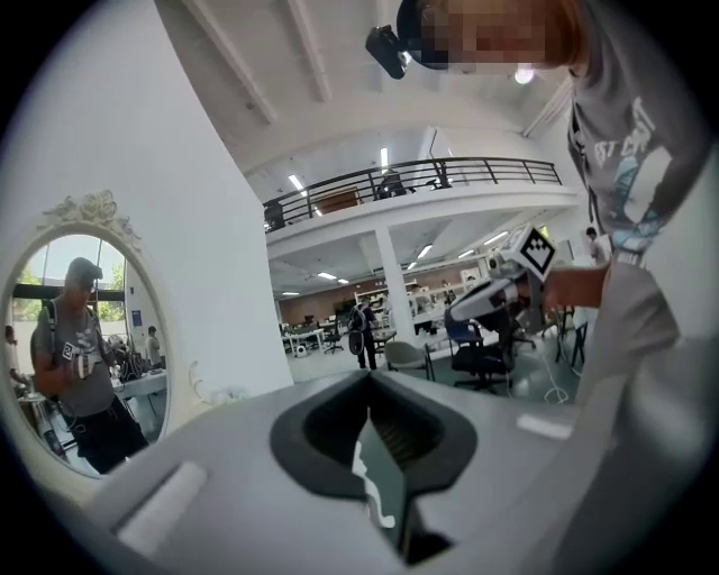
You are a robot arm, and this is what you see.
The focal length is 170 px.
| the spot at pixel column 230, row 396 observed depth | 1.4 feet. |
| farther item, the spot at pixel column 387, row 202 vs the spot at pixel column 209, row 337 | The spot at pixel column 387, row 202. |
| the spot at pixel column 356, row 229 z-depth | 9.2 feet. |
| the spot at pixel column 342, row 237 camera distance | 9.3 feet. |
| the spot at pixel column 376, row 188 z-depth | 9.8 feet. |
| the spot at pixel column 349, row 220 z-depth | 9.2 feet. |
